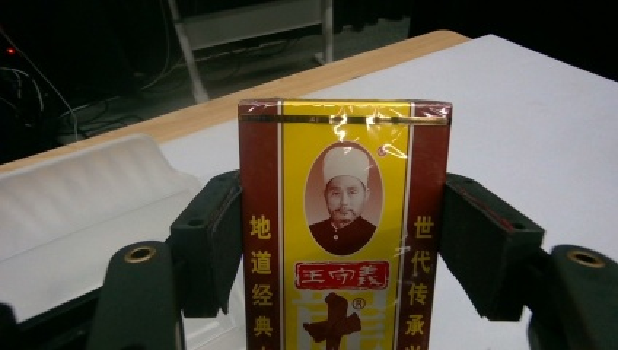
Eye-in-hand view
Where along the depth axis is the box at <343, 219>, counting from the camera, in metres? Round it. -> 0.09 m
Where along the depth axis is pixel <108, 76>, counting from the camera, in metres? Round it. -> 1.29 m
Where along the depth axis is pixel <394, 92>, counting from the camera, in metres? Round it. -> 0.41 m
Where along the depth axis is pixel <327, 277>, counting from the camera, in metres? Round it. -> 0.09 m
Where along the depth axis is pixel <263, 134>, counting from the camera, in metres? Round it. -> 0.08 m
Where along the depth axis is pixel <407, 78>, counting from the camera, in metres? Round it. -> 0.43 m
